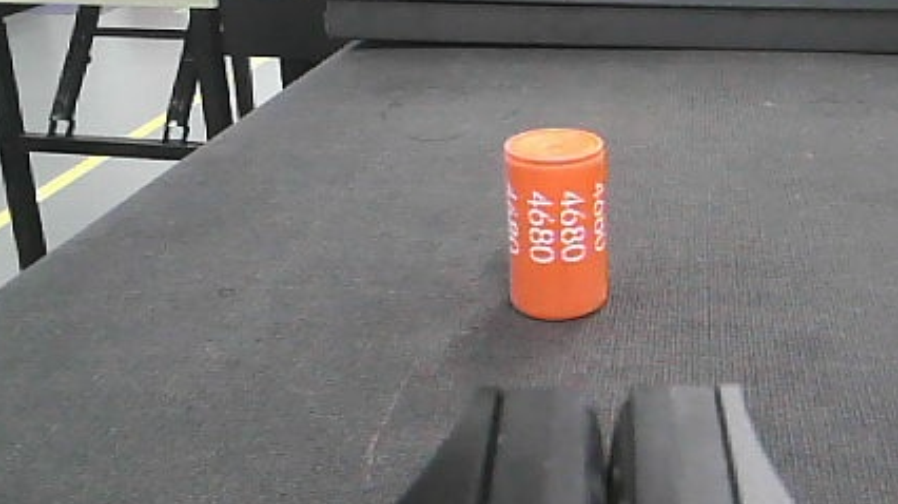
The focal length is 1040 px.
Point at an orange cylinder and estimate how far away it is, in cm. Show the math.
Position in the image: (555, 163)
Edge pixels: (554, 129), (559, 318)
Size in the image = √((559 − 554)² + (318 − 129)²) = 189 px
Physical size ≈ 8.6 cm
Distance = focal length × physical size / size in the image = 1040 × 8.6 / 189 = 47.3 cm
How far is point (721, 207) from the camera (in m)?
0.589
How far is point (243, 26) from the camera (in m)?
1.264
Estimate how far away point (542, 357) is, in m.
0.434
